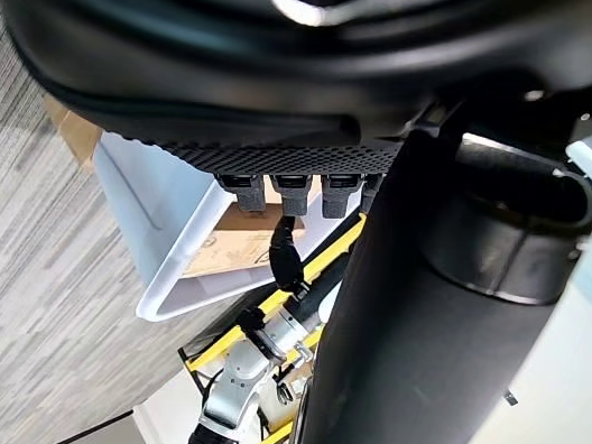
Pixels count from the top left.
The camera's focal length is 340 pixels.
camera range to the point at 54,376: 1.730 metres.
depth of the point at 369,334: 0.068 metres.
est. distance the point at 91,257 to the point at 232,415: 0.985 metres.
3D distance between the point at 54,376 and the point at 509,293: 2.211 metres.
the point at 345,436 observed depth: 0.076 metres.
Euclidean distance the point at 345,436 to the point at 248,408: 0.364 metres.
nearer to lens (the point at 509,293 / the point at 248,408): The point at 509,293.
the point at 232,415 camera range: 0.388 metres.
